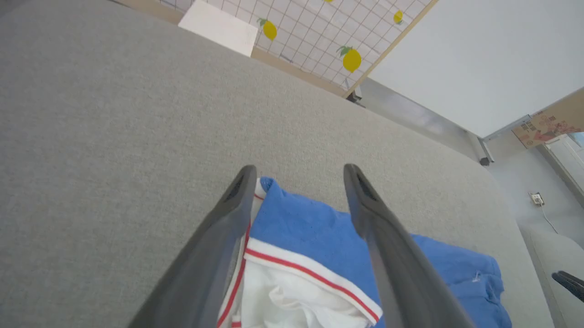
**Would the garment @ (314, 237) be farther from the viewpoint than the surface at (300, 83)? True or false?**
false

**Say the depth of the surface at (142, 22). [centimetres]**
That's 31.3 centimetres.

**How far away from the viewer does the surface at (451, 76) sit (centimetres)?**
Maybe 111.4 centimetres.

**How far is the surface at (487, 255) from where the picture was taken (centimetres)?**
Estimated at 37.6 centimetres.

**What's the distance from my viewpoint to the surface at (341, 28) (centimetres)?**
That's 77.8 centimetres.

